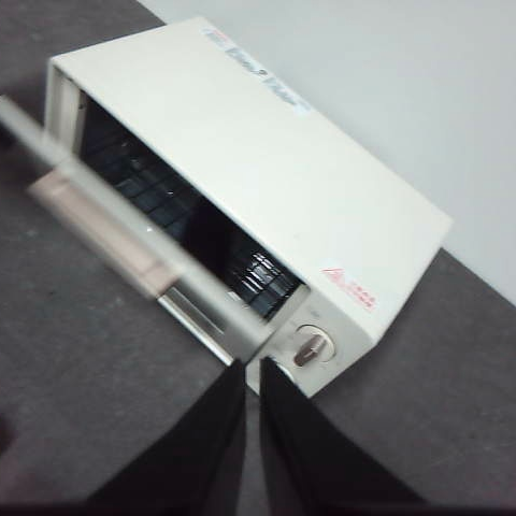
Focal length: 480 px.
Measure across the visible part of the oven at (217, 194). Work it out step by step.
Actual size ~ 35.5 cm
Edge pixels: (52, 58), (385, 332)
Size in pixels = sqrt((385 - 52)**2 + (332 - 58)**2) = 431 px
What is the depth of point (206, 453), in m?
0.077
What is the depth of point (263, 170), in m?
0.427
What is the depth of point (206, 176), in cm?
39.6
